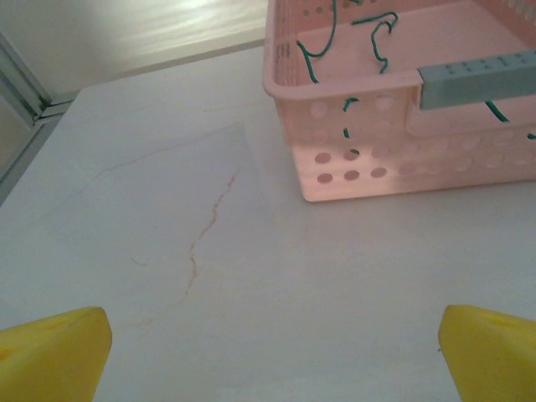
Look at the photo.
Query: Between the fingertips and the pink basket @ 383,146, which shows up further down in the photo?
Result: the fingertips
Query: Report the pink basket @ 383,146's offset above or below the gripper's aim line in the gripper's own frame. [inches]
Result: up 1.0 inches
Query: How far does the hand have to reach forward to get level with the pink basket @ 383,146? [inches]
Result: 3.6 inches
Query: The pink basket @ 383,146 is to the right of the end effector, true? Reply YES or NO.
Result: YES
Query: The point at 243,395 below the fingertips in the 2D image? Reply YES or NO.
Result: YES
